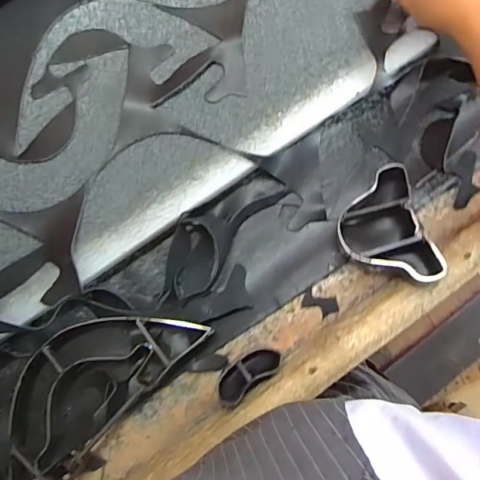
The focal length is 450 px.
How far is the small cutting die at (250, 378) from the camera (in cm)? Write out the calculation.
Edge pixels: (219, 401), (278, 352)
True size ≈ 8.2 cm
Size in pixels = sqrt((278 - 219)^2 + (401 - 352)^2) = 77 px
Distance from the camera = focal length * true size / size in pixels = 450 * 8.2 / 77 = 47.9 cm
